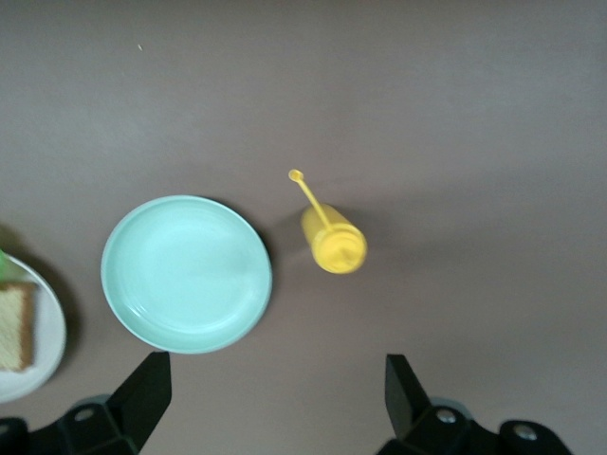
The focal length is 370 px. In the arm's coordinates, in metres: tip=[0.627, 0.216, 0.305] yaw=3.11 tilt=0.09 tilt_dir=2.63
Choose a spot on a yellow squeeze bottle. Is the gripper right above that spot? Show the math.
Yellow squeeze bottle: pixel (338, 244)
Spot straight below the gripper: (276, 238)
Error right in the picture ~ 0.053 m
Error up in the picture ~ 0.022 m
Picture right, in the arm's axes = (cos(yaw), sin(yaw)) = (cos(3.11), sin(3.11)) = (-1.000, 0.032)
Picture up, in the arm's axes = (-sin(yaw), cos(yaw)) = (-0.032, -1.000)
Move = error right * picture right + error up * picture up = 0.053 * (-1.000, 0.032) + 0.022 * (-0.032, -1.000) = (-0.054, -0.020) m
Target = tip + move = (0.627, 0.216) + (-0.054, -0.020) = (0.573, 0.196) m
Distance to move = sqrt((-0.054)**2 + (-0.020)**2) = 0.058 m
Lined up (within 0.02 m)? 0.058 >= 0.02, so no
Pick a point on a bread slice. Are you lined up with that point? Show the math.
Bread slice: pixel (15, 294)
Spot straight below the gripper: (276, 238)
Error right in the picture ~ -0.306 m
Error up in the picture ~ -0.055 m
Picture right, in the arm's axes = (cos(yaw), sin(yaw)) = (cos(3.11), sin(3.11)) = (-1.000, 0.032)
Picture up, in the arm's axes = (-sin(yaw), cos(yaw)) = (-0.032, -1.000)
Move = error right * picture right + error up * picture up = -0.306 * (-1.000, 0.032) + (-0.055) * (-0.032, -1.000) = (0.308, 0.045) m
Target = tip + move = (0.627, 0.216) + (0.308, 0.045) = (0.935, 0.261) m
Distance to move = sqrt(0.308**2 + 0.045**2) = 0.311 m
Lined up (within 0.02 m)? 0.311 >= 0.02, so no
